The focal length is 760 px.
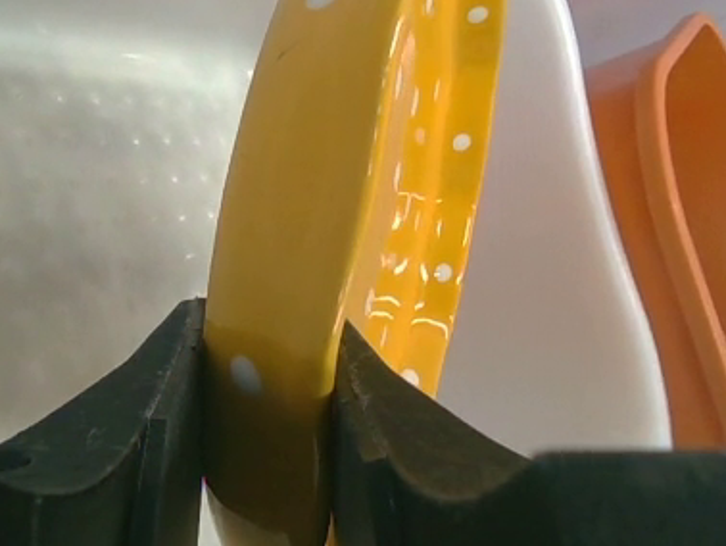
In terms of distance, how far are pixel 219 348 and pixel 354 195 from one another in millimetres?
32

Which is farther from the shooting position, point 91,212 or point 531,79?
point 531,79

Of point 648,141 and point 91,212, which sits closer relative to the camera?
point 91,212

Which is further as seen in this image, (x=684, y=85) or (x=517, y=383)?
(x=684, y=85)

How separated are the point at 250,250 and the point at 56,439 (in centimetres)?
4.2

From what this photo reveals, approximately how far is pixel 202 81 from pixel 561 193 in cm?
17.4

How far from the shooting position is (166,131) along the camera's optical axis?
32.5 cm

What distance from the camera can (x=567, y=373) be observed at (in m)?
0.350

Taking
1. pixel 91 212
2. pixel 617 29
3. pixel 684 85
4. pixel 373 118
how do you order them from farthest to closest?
pixel 617 29 → pixel 684 85 → pixel 91 212 → pixel 373 118

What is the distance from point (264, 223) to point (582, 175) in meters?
0.268

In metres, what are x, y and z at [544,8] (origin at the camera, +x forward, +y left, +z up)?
(0.339, -0.080, 0.117)

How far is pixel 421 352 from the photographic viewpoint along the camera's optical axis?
0.231 meters

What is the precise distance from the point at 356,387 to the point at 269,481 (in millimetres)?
24

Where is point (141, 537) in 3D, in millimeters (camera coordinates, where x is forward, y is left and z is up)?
(71, 21, -25)

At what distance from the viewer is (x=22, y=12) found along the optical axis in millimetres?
263

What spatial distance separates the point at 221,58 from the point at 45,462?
311 millimetres

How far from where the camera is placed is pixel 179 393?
0.320 feet

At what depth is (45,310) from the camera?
0.865 feet

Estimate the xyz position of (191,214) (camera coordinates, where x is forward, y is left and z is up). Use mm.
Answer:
(330, 77, 26)

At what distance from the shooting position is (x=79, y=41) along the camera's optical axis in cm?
29.1

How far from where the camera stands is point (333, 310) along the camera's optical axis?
10.4 cm

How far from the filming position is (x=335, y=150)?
0.346 feet

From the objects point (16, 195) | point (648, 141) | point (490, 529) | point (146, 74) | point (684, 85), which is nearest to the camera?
point (490, 529)
